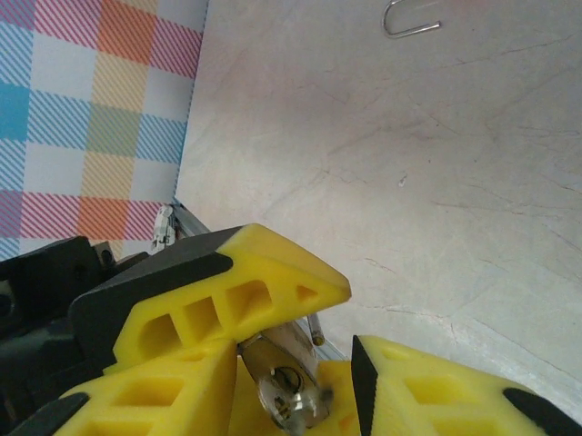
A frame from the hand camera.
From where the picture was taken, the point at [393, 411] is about 6.0cm away.
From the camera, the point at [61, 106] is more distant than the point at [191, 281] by 51.6cm.
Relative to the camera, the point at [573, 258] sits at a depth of 19.1cm.
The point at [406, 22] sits 28.7cm from the camera.
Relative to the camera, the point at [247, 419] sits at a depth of 9.6cm.
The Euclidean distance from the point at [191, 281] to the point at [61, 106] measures 66.4cm.
